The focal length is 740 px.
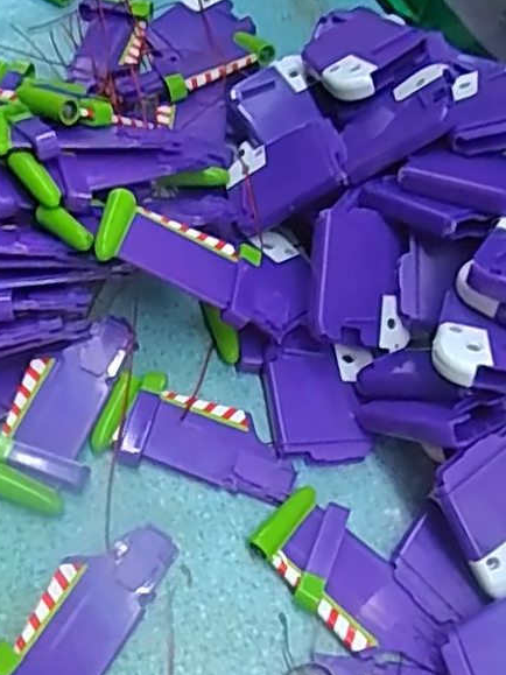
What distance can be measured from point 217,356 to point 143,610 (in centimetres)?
12.4

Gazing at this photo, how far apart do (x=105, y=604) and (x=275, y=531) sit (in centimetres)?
7.4

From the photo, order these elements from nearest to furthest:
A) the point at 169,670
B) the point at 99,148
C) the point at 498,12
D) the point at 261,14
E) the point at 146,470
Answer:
the point at 169,670
the point at 146,470
the point at 99,148
the point at 498,12
the point at 261,14

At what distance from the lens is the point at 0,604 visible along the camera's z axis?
0.284 meters

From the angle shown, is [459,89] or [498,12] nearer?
[459,89]

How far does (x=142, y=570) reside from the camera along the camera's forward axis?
29.1 centimetres

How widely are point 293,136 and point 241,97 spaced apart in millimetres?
54

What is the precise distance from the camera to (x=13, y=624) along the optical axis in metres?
0.279

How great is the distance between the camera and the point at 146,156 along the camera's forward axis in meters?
0.357

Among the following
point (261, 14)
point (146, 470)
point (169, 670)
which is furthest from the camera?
point (261, 14)

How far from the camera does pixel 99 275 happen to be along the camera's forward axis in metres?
0.337

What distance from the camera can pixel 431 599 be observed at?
0.294 meters

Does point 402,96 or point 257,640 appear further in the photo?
point 402,96

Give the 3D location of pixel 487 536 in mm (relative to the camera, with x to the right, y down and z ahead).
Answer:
(90, 76, 283)

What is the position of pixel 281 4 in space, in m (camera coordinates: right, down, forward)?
(0.018, -0.217, 0.500)

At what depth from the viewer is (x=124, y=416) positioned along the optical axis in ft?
1.065

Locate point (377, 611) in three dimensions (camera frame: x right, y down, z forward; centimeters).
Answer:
(4.9, 10.9, 29.0)

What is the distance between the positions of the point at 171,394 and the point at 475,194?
0.157 metres

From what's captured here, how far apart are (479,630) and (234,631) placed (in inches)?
3.66

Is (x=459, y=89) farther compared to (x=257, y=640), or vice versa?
(x=459, y=89)

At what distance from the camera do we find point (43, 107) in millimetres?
347

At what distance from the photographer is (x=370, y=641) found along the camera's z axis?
0.935 ft

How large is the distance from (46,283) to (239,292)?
86 mm
